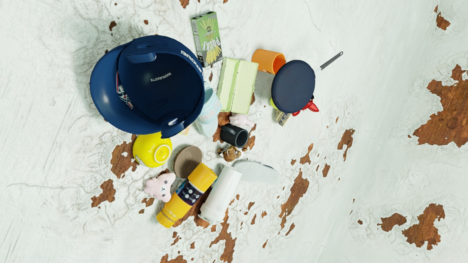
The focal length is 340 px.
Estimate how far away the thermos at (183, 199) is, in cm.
111.0
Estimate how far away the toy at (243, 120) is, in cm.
122.8
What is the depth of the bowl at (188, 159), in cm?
111.0
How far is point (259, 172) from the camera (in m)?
1.344
